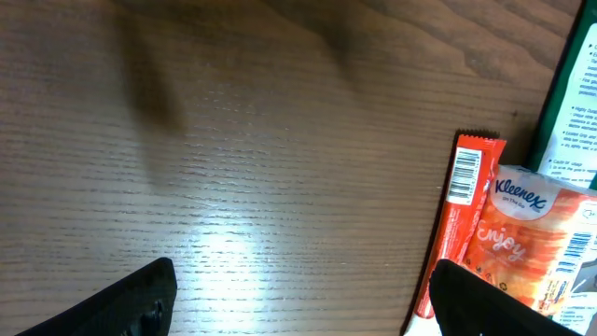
(1) In OpenGL-style texture coordinates with v = 0 at the bottom of the image, which has the smaller v, the orange Kleenex packet at 534,237 or the barcode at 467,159?
Solution: The orange Kleenex packet.
(2) If you spun the picture half a turn, which of the orange Kleenex packet at 534,237 or the barcode would sit higher in the frame?
Solution: The orange Kleenex packet.
(3) Does the right half of the photo contain less or more of the barcode than the left half?
Solution: More.
